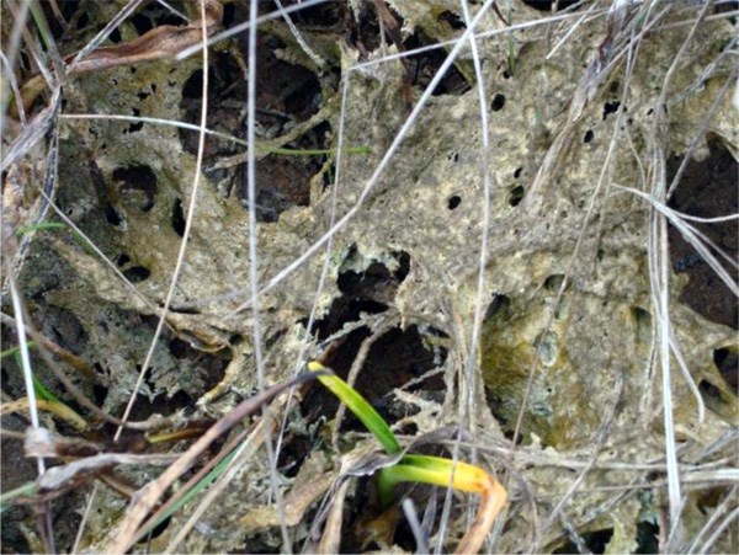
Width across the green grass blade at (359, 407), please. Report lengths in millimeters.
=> 5 millimeters
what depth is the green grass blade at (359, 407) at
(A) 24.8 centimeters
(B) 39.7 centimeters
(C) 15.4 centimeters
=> (B) 39.7 centimeters
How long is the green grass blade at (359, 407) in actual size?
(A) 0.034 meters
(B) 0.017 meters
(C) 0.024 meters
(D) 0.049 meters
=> (A) 0.034 meters
